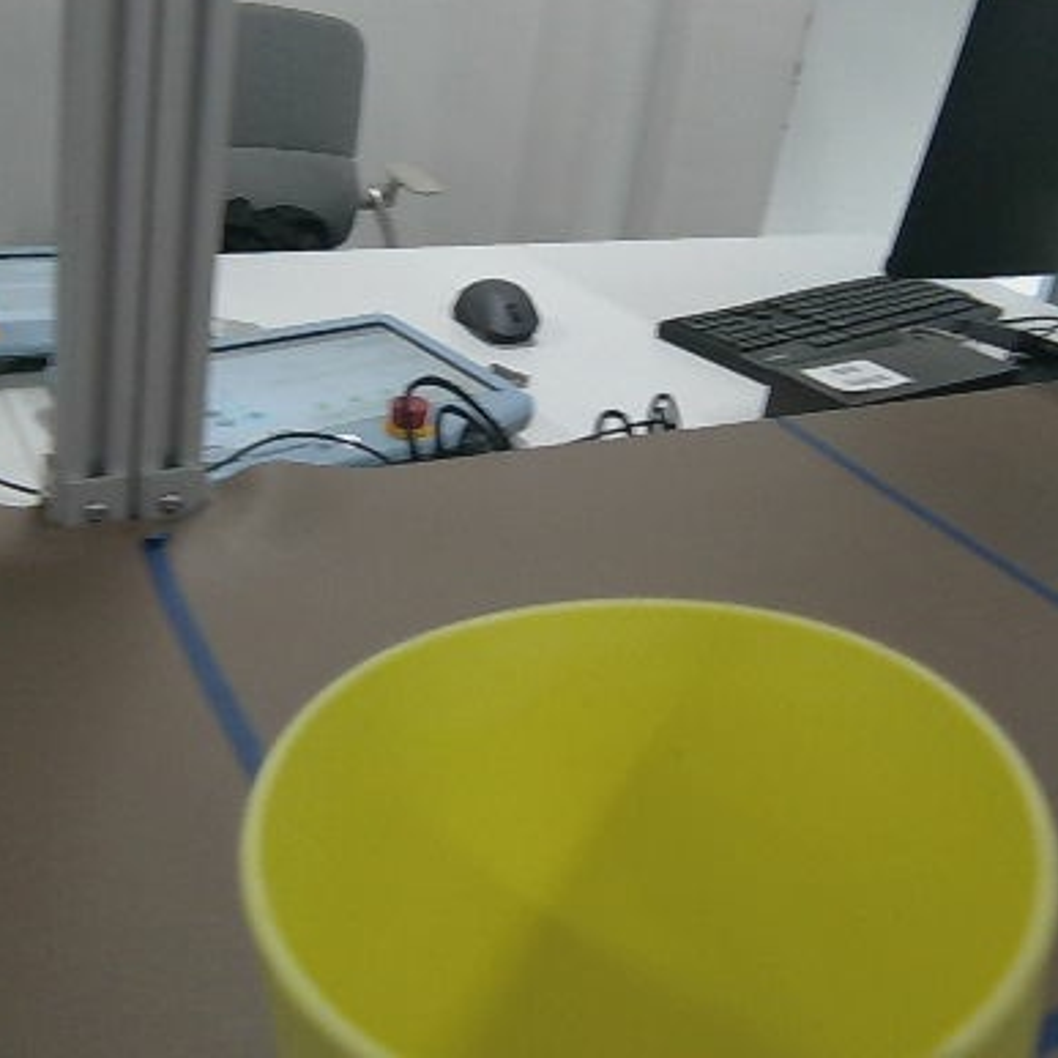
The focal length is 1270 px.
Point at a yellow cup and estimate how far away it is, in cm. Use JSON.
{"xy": [572, 826], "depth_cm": 13.7}
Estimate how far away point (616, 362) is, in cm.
113.8
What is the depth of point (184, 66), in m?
0.520
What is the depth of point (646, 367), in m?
1.133
